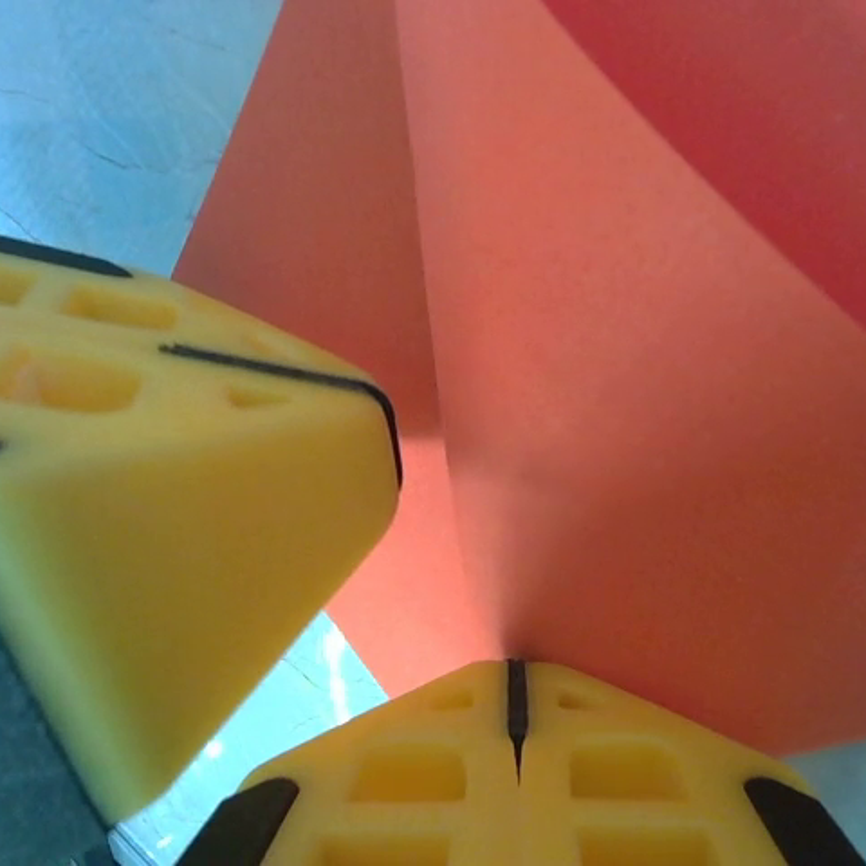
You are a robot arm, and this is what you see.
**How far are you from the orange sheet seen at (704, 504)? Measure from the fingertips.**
4.1 centimetres.

